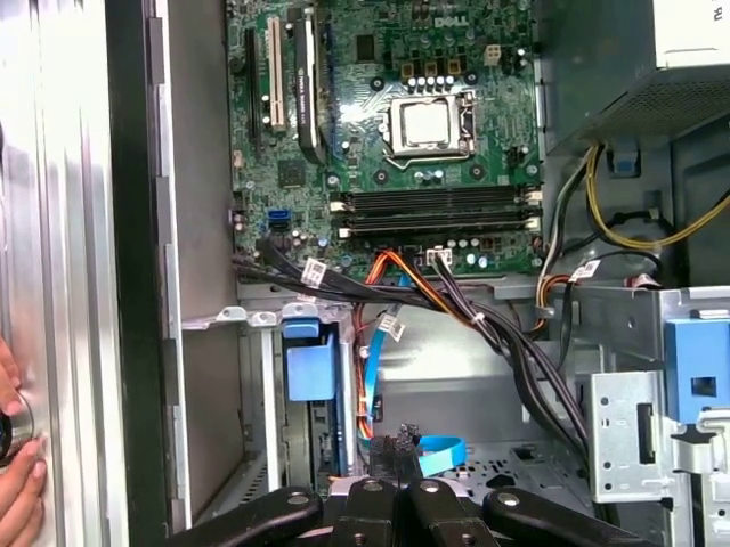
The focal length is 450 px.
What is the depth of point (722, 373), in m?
0.199
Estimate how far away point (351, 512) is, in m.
0.101
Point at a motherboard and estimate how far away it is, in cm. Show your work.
Position in the image: (383, 114)
Endpoints: (232, 139), (536, 139)
Size in pixels = 536 - 232 = 304 px
True size ~ 24.4 cm
Depth = focal length * true size / size in pixels = 450 * 24.4 / 304 = 36.1 cm
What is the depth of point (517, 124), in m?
0.356
